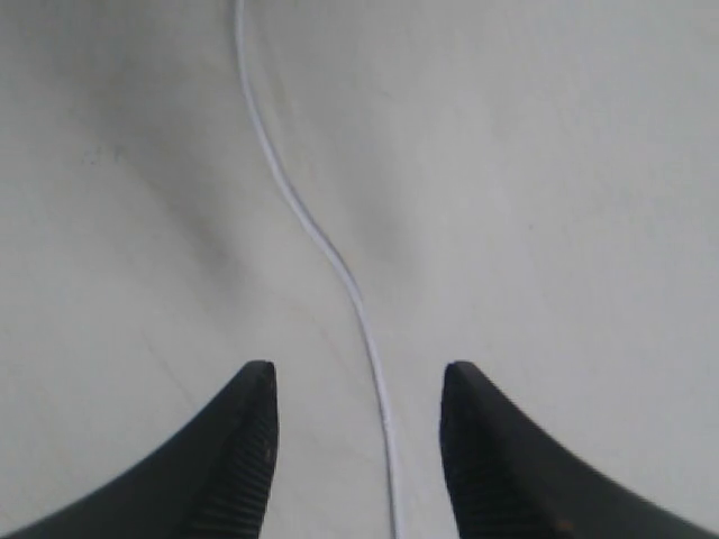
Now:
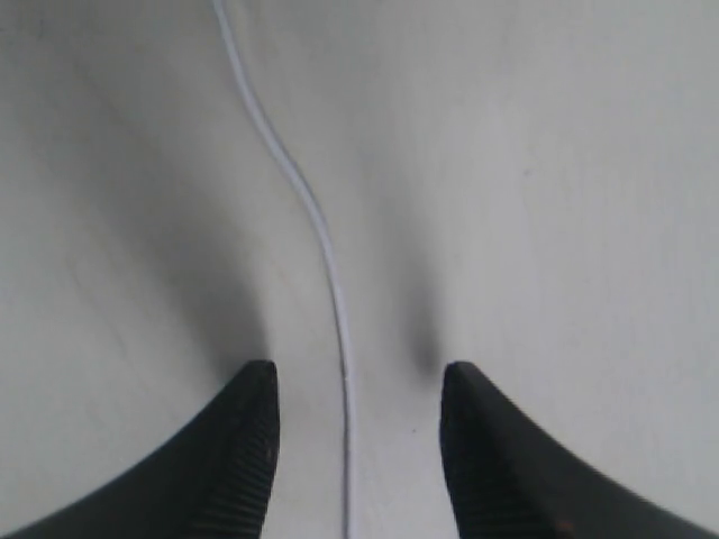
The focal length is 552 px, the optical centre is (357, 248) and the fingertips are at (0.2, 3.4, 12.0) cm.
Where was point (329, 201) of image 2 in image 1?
[358, 266]
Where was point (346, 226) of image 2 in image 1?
[374, 286]
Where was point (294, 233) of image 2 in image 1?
[330, 295]
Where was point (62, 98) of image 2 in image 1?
[138, 203]
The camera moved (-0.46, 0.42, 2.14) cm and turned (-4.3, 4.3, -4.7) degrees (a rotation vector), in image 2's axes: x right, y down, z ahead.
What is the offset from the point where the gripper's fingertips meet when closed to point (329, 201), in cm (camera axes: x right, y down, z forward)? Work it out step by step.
Match in image 1: (358, 266)
Lens distortion: small
Corrected for the turn = (358, 266) rotated by (4.3, -4.3, 4.7) degrees = (317, 223)
Disparity in y = 223 − 201 = 22 px
Pixels from centre = 223 − 248 = -25 px
Depth = (focal length × move down − pixels from centre × move ahead) / disparity = (552 × 0.42 − (-25) × 2.14) / 22 = (231.84 − (-53.5)) / 22 = 285.34 / 22 = 13.0 cm
Right of the camera = (x − centre x) × depth / focal length = (329 − 357) × 13.0 / 552 = -0.7 cm
Down from the camera = (y − centre y) × depth / focal length = (201 − 248) × 13.0 / 552 = -1.1 cm
Offset = (right, down, depth) − fingertips = (-0.7, -1.1, 13.0) − (0.2, 3.4, 12.0) = (-0.9, -4.5, 1.0) cm
Would closing now pinch that exact spot? no
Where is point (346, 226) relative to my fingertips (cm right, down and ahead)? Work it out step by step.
Match in image 1: (374, 286)
Lens distortion: small
Corrected for the turn = (374, 286) rotated by (4.3, -4.3, 4.7) degrees = (331, 244)
Disparity in y = 244 − 226 = 18 px
Pixels from centre = 244 − 248 = -4 px
Depth = (focal length × move down − pixels from centre × move ahead) / disparity = (552 × 0.42 − (-4) × 2.14) / 18 = (231.84 − (-8.56)) / 18 = 240.4 / 18 = 13.4 cm
Right of the camera = (x − centre x) × depth / focal length = (346 − 357) × 13.4 / 552 = -0.3 cm
Down from the camera = (y − centre y) × depth / focal length = (226 − 248) × 13.4 / 552 = -0.5 cm
Offset = (right, down, depth) − fingertips = (-0.3, -0.5, 13.4) − (0.2, 3.4, 12.0) = (-0.5, -3.9, 1.4) cm
Would closing now pinch that exact spot? no
